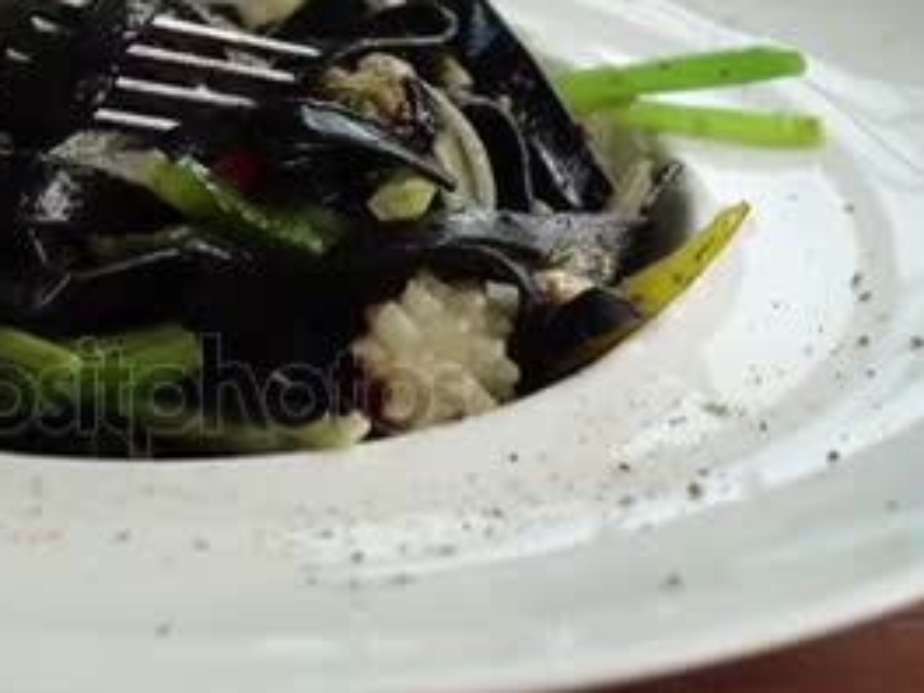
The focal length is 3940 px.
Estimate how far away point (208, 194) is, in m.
0.52
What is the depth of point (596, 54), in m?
0.58
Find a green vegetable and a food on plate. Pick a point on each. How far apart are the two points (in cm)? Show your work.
Green vegetable: at (677, 75), depth ≈ 56.2 cm
Food on plate: at (159, 239), depth ≈ 51.8 cm
Offset across the image ≈ 7.8 cm
Depth offset = 56.2 − 51.8 = 4.4 cm
Straight-line distance = √(offset across the image² + depth offset²) = √(7.8² + 4.4²) = 9.0 cm
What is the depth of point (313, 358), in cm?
50.1
